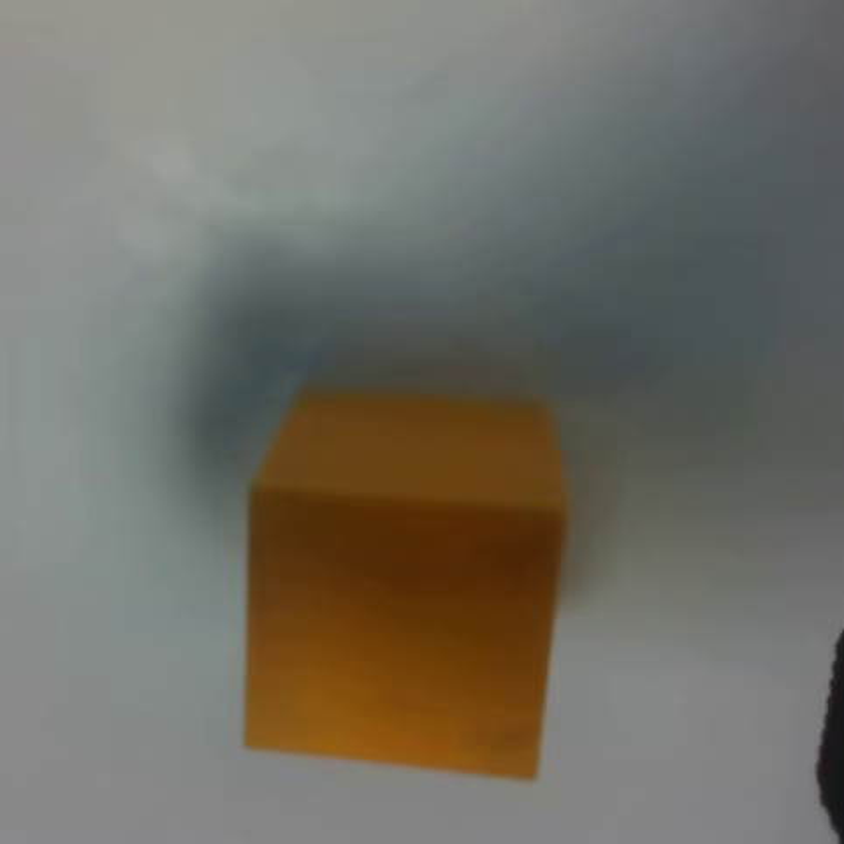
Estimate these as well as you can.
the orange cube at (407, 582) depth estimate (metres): 0.14
